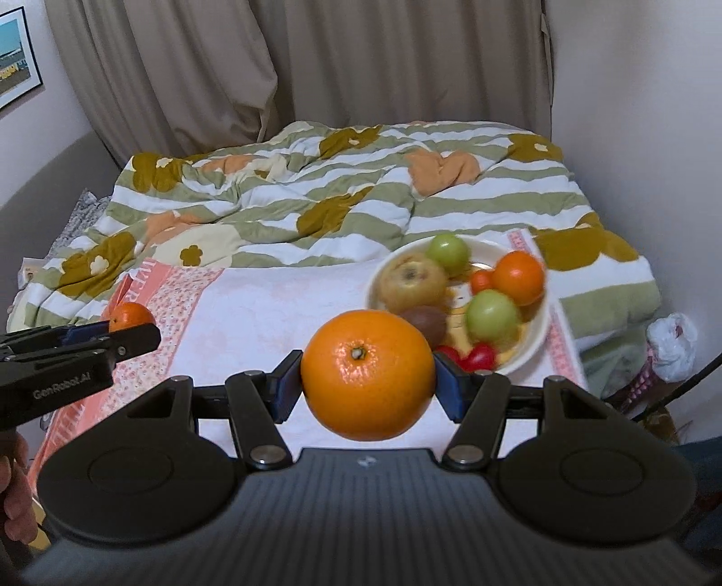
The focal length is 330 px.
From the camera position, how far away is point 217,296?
451 millimetres

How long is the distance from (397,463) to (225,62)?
1451 millimetres

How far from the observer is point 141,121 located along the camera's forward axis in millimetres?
1246

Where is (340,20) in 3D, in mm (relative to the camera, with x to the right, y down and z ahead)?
(-97, -1015, 1038)

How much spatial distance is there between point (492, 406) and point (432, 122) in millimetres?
1344

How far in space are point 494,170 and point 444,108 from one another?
23.53 inches

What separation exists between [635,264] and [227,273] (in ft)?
2.31

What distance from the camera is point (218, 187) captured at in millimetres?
1050

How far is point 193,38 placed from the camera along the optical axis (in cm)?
98.7

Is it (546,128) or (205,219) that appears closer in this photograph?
(205,219)

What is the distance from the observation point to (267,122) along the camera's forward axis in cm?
127.4

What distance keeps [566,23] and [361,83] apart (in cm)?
87.4

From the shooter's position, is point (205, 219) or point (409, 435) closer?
point (409, 435)

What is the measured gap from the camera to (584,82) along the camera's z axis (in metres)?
0.79

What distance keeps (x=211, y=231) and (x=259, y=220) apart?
0.14 m

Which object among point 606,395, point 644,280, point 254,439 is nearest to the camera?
point 254,439

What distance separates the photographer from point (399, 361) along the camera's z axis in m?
0.11

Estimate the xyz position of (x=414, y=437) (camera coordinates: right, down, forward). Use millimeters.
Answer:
(44, 145, 278)

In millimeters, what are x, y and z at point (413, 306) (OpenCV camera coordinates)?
(47, 28, 329)

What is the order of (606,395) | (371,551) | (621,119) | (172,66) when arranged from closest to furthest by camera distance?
1. (371,551)
2. (606,395)
3. (621,119)
4. (172,66)

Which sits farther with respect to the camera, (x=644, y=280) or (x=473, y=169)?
(x=473, y=169)

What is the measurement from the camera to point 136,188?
3.337ft

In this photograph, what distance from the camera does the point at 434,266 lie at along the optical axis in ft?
1.11
